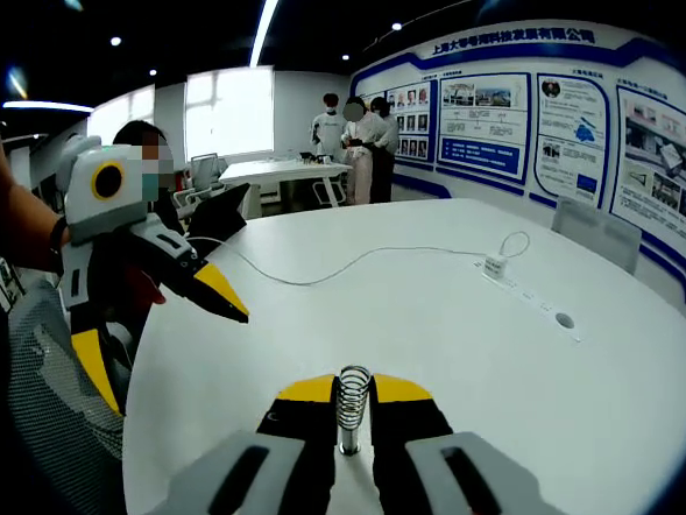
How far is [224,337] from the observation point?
0.885 feet

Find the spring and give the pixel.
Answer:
(351,399)

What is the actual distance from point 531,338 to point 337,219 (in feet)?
1.808

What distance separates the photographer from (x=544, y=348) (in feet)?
0.738

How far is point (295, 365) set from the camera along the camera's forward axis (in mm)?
239

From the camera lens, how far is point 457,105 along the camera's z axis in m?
2.095

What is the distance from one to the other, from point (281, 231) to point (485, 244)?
0.510 meters

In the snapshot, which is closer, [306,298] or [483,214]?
[306,298]

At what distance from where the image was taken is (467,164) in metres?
2.218

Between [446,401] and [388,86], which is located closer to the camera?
[446,401]

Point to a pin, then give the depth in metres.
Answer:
(349,444), 0.139 metres

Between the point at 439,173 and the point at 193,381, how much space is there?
298.9cm

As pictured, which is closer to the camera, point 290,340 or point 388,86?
point 290,340

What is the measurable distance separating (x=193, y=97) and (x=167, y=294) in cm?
477.4

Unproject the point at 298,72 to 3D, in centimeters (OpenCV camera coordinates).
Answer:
(-89.5, -353.2, 368.5)

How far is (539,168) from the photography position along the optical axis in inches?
57.90

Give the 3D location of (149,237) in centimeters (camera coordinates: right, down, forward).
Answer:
(-15.3, -1.6, 15.0)

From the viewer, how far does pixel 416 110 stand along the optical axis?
270.1 cm

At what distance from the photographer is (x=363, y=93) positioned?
12.308ft
